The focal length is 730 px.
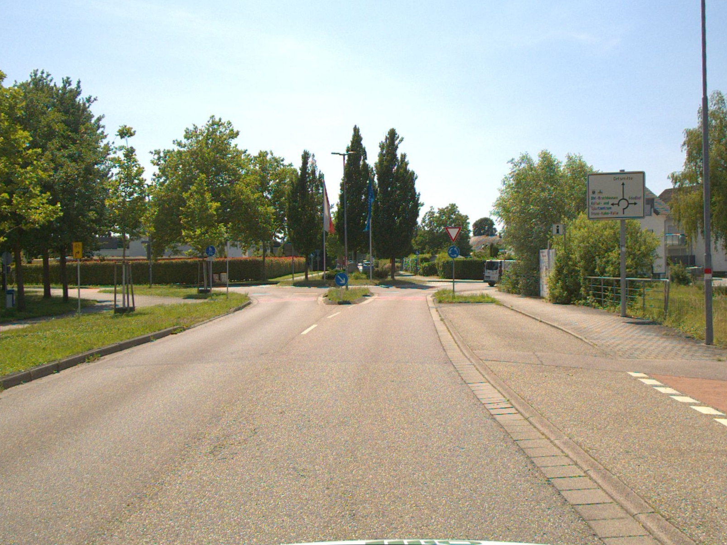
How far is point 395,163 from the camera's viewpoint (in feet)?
189

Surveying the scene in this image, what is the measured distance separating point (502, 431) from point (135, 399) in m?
4.49

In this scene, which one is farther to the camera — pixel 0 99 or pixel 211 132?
pixel 211 132

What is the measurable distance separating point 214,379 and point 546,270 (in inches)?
912

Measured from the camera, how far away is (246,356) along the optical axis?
42.6 ft

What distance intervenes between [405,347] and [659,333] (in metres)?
5.92

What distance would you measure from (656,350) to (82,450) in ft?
35.4

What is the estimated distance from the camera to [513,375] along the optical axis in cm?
1060

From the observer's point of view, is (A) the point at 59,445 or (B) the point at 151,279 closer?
(A) the point at 59,445

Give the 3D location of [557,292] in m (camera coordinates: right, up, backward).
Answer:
(7.47, -0.74, -28.04)

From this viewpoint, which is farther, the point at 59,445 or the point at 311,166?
the point at 311,166

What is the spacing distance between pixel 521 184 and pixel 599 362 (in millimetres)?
24200

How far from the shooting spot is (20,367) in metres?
11.2

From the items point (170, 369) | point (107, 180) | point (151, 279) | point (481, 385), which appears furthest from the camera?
point (151, 279)

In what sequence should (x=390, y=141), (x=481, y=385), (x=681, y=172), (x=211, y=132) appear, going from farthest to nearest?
1. (x=211, y=132)
2. (x=390, y=141)
3. (x=681, y=172)
4. (x=481, y=385)

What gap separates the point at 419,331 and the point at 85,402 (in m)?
10.6

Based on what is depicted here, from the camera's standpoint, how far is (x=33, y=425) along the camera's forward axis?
7.68m

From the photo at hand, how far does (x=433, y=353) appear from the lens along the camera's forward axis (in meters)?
13.3

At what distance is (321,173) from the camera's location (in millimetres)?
59242

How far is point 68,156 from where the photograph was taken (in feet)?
115

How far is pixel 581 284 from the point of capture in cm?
2674

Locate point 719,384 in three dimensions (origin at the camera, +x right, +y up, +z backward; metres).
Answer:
(5.04, -1.52, -10.24)

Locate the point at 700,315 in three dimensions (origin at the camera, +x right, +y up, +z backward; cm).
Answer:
(767, -93, -1649)
